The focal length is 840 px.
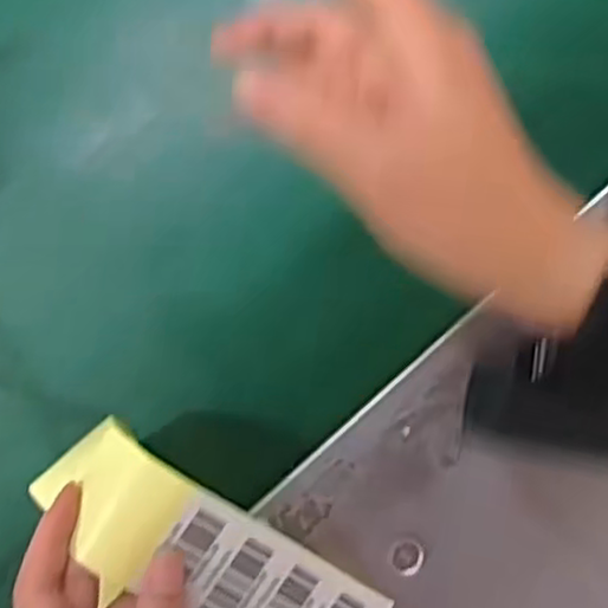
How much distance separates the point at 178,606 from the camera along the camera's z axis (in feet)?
1.170

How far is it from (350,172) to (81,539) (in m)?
0.200

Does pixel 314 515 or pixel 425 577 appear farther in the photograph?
pixel 425 577

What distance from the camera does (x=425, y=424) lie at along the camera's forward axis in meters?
0.400

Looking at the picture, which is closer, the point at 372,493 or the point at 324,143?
the point at 324,143

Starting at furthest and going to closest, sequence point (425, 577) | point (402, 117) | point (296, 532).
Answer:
1. point (425, 577)
2. point (296, 532)
3. point (402, 117)

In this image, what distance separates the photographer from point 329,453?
1.328 feet

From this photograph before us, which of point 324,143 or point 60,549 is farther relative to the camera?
point 60,549

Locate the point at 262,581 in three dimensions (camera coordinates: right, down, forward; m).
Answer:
(-0.018, 0.121, 0.378)

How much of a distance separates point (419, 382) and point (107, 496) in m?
0.149

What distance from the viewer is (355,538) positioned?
0.400 m

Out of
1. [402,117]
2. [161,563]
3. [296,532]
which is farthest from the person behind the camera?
[296,532]

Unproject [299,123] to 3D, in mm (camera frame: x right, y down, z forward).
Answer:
(-1, -60, 279)

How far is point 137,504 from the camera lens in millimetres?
369

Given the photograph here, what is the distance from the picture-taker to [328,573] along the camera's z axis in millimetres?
384

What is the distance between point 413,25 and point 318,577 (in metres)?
0.244

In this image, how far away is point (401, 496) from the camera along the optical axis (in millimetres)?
399

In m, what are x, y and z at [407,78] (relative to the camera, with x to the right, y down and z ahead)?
(0.034, -0.073, 0.269)

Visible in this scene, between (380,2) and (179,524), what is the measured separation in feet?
0.749

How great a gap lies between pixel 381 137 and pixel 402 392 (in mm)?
162

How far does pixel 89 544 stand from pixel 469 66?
0.249 meters

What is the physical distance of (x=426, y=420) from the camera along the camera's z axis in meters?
0.400

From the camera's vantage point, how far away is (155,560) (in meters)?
0.362
